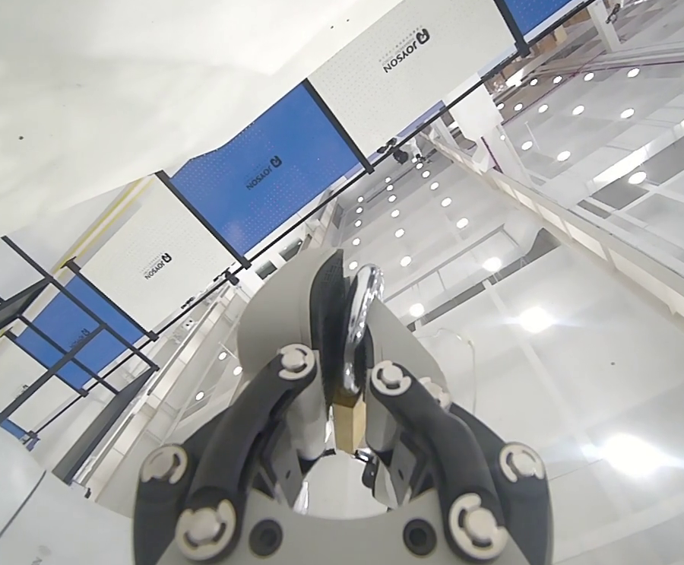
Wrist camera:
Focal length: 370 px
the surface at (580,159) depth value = 23.9 feet
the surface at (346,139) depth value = 9.6 feet
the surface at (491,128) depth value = 23.2 feet
